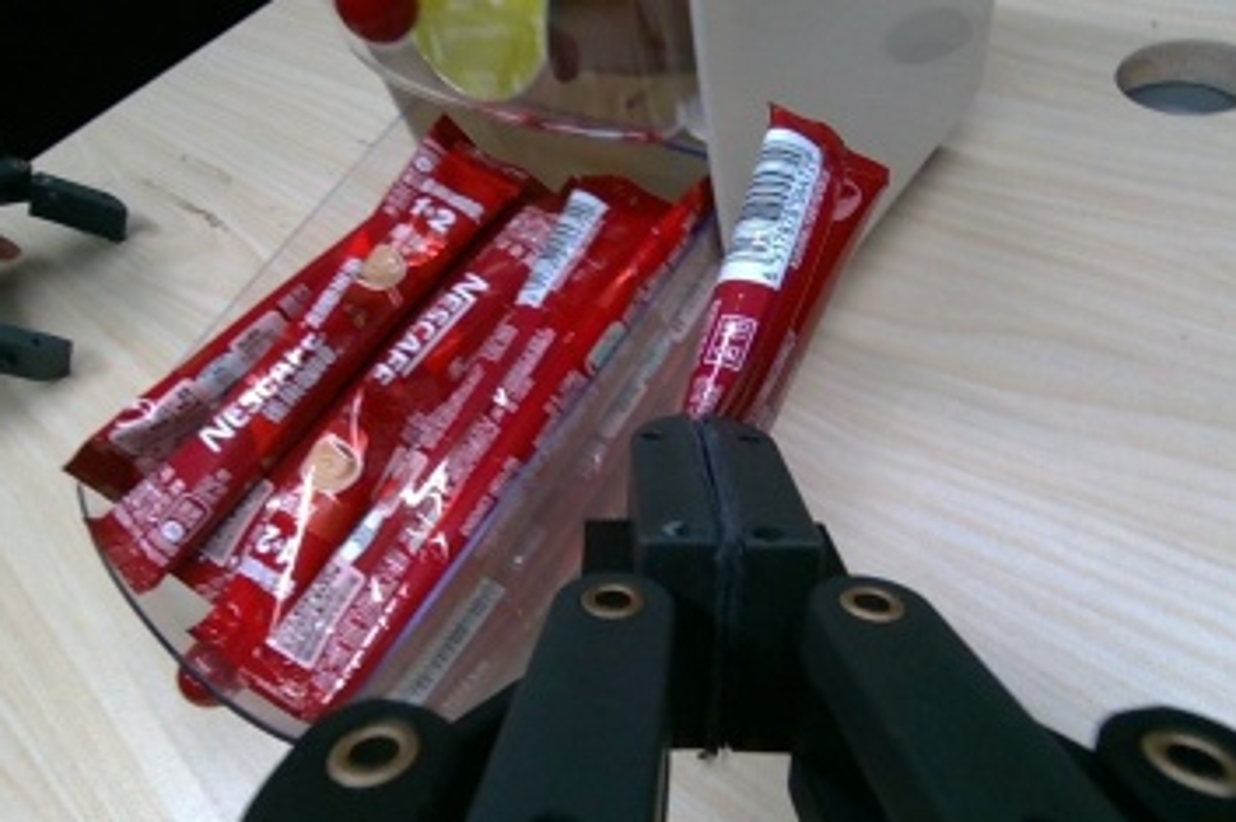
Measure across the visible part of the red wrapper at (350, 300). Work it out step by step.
Real size: about 14.6 cm
Edge pixels: (112, 564), (481, 157)
Size in pixels = sqrt((481 - 112)^2 + (564 - 157)^2) = 549 px
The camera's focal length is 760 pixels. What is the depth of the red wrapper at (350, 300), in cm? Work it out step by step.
Depth = focal length * real size / size in pixels = 760 * 14.6 / 549 = 20.2 cm
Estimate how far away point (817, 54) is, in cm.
17.7
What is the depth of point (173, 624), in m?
0.179
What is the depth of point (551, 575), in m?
0.189
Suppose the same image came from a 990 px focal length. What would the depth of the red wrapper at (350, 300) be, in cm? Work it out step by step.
Depth = focal length * real size / size in pixels = 990 * 14.6 / 549 = 26.3 cm
